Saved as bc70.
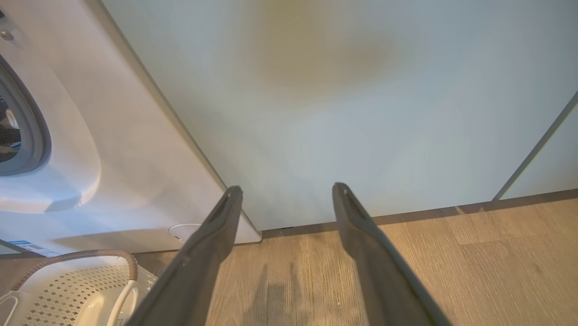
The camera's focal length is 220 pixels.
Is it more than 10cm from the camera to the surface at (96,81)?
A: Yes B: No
A
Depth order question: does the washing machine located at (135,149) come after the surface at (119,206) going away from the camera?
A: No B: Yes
A
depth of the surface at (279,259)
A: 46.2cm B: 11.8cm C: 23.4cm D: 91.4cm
A
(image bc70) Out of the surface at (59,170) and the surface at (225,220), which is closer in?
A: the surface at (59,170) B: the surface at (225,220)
B
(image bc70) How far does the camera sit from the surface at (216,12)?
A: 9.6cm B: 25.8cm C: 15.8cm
C
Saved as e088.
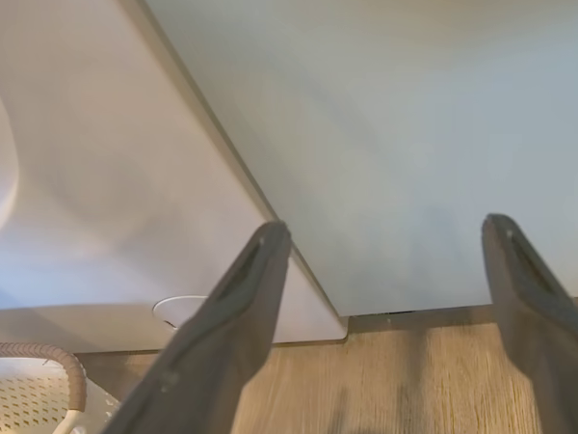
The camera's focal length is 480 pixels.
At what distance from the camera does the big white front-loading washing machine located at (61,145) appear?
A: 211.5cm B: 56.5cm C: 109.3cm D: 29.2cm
D
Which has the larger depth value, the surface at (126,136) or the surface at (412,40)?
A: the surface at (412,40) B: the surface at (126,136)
B
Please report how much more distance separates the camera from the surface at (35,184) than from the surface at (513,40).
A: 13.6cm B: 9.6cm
A
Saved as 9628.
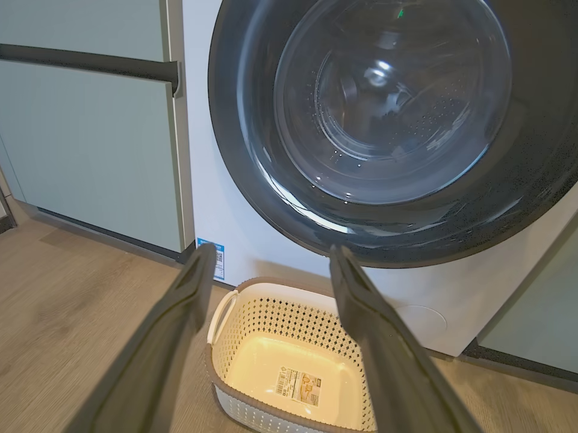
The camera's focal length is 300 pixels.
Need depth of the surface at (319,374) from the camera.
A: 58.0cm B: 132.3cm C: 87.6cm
A
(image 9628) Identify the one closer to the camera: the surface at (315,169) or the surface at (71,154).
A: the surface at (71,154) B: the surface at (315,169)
B
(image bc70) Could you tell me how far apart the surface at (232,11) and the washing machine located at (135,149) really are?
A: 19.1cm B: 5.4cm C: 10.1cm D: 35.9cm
A
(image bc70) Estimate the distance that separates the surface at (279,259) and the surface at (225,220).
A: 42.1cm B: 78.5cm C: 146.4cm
A
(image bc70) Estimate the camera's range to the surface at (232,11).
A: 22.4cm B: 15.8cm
B
